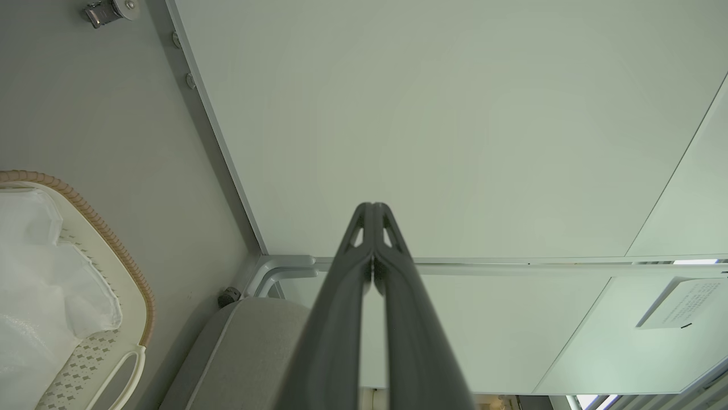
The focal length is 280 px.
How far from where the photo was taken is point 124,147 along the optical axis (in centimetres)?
51.2

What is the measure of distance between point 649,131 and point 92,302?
1.07 metres

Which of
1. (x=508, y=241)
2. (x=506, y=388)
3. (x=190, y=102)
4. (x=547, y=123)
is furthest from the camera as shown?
(x=506, y=388)

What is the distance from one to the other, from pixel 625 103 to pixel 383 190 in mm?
552

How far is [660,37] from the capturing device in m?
0.48

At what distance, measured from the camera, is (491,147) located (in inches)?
25.26

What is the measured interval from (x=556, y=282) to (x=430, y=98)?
0.73 m

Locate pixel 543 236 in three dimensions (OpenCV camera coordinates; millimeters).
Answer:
(510, 116, 786)

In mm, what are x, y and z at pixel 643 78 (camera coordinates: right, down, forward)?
(548, -231, 519)

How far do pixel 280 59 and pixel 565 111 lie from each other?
606 millimetres

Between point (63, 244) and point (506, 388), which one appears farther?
point (506, 388)

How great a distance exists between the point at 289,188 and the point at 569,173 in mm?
707

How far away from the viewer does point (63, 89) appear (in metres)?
0.40

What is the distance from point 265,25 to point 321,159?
0.31 metres

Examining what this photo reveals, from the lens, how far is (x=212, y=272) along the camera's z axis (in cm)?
77.2

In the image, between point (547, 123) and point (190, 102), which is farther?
point (190, 102)

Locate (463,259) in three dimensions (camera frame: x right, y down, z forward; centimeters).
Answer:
(31.2, 20.2, 88.1)

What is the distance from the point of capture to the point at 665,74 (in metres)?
0.51

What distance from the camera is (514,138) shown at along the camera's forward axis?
2.037 ft

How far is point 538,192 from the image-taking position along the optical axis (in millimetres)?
699

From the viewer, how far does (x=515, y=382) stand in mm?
1319

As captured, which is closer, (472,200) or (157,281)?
(157,281)

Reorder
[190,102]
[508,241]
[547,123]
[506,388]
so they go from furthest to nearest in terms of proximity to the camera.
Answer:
[506,388] → [508,241] → [190,102] → [547,123]
